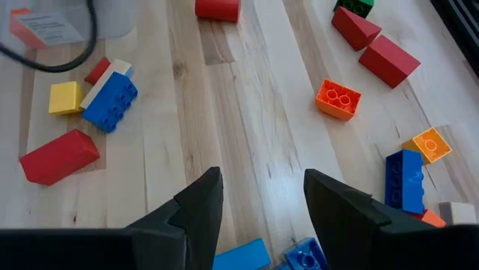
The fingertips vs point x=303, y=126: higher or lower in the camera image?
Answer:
Lower.
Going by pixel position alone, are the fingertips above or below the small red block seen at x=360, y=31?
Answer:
Below.
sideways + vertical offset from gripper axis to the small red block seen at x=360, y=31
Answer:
Right by 0.143 m / up by 0.073 m.
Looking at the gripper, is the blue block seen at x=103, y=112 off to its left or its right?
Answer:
Left.
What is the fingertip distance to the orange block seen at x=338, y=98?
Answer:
Approximately 0.218 m.
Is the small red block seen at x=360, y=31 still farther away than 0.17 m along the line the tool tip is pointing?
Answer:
Yes.
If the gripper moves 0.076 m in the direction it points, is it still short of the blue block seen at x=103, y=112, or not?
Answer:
Yes.
